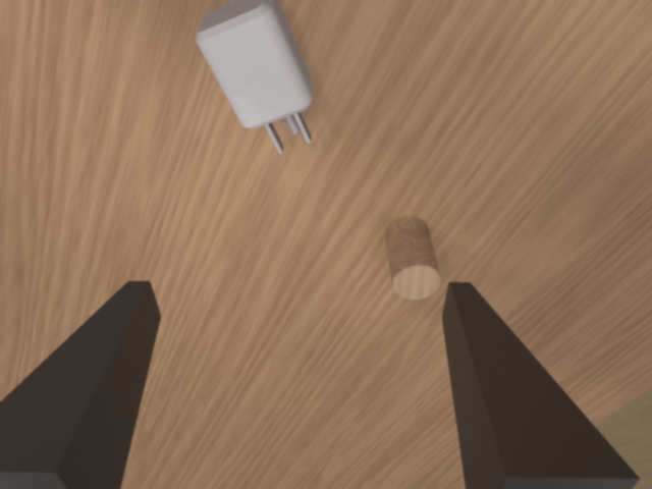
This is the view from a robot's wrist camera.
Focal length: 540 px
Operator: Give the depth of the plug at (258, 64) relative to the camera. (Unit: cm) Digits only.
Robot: 19.7
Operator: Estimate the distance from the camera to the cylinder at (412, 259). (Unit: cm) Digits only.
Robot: 25.3
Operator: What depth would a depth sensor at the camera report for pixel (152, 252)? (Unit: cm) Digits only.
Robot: 29.0
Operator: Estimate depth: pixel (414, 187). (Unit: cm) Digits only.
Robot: 26.6
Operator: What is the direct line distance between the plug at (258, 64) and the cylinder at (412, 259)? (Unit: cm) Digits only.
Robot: 11.2
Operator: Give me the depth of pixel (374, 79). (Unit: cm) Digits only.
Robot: 22.9
